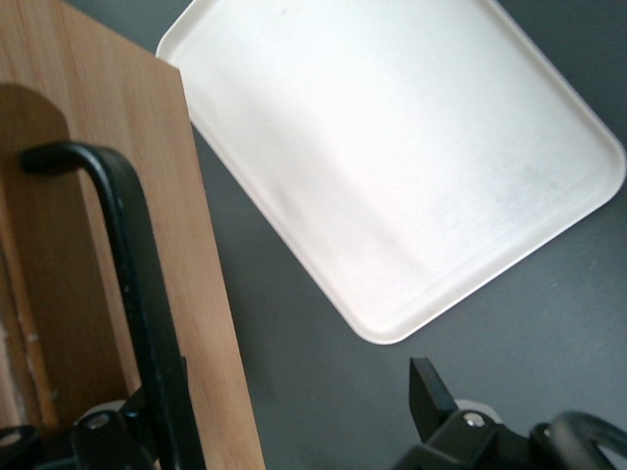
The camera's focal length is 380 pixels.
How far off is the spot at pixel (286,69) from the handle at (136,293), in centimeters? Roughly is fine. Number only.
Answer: 32
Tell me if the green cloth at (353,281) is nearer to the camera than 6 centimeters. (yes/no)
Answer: Not in the image.
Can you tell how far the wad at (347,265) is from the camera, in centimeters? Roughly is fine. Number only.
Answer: Not visible.
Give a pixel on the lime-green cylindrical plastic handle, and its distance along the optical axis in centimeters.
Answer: Not in view.
